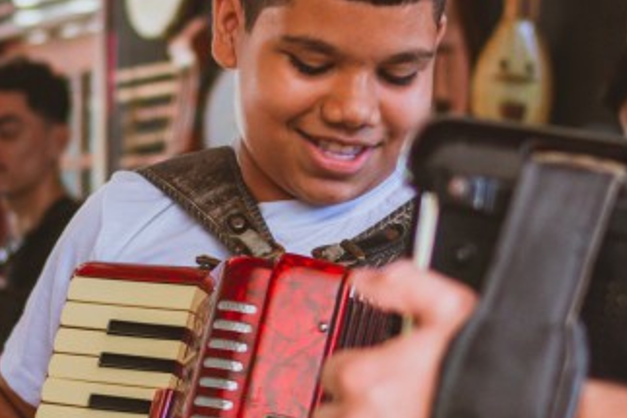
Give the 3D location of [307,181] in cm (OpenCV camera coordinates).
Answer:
(-1, -3, 193)

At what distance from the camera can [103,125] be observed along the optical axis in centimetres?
767

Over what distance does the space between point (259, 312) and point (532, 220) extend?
544 mm

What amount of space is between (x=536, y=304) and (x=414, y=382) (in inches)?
3.8

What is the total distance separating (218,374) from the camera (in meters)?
1.63

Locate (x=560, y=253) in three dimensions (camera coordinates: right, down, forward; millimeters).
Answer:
(165, 30, 1110)

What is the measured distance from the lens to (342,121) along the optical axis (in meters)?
1.87

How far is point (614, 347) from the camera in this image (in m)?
1.15

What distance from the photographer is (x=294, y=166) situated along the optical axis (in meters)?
1.93

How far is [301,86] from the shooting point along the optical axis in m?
1.89

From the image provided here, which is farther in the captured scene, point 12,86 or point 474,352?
point 12,86

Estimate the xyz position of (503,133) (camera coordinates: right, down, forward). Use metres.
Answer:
(0.14, -0.05, 1.18)

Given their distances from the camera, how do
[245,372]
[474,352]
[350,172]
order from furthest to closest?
[350,172] → [245,372] → [474,352]

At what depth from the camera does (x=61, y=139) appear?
5142 mm

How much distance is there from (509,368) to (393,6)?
0.87 m

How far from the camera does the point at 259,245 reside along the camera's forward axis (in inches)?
73.2

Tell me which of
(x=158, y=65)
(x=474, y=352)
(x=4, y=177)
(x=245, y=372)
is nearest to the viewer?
(x=474, y=352)

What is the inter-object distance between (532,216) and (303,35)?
79cm

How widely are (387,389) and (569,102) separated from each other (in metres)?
4.61

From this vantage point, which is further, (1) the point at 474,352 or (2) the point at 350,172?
(2) the point at 350,172

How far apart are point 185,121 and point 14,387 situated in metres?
4.82

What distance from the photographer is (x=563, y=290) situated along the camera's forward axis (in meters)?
1.10

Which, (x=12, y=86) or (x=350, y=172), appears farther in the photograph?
(x=12, y=86)
